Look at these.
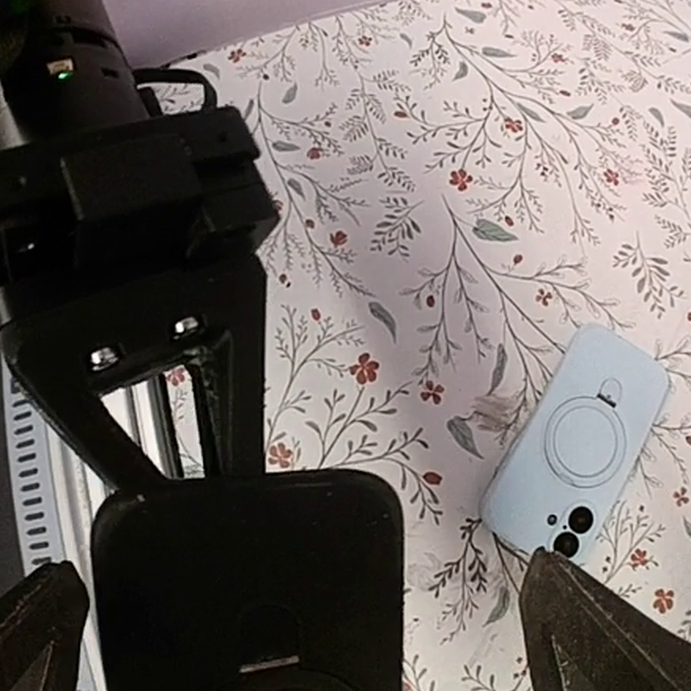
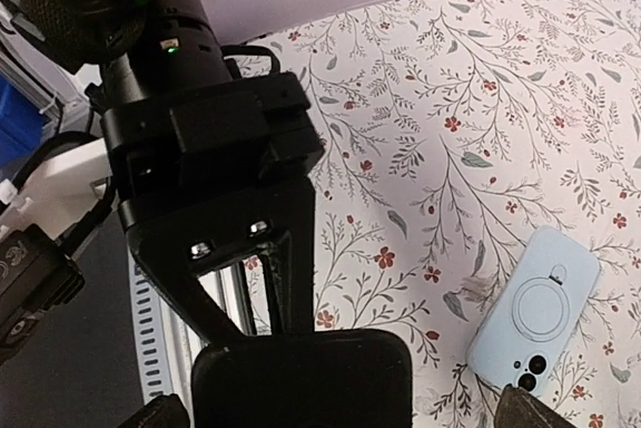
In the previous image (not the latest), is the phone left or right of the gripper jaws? right
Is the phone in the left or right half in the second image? right
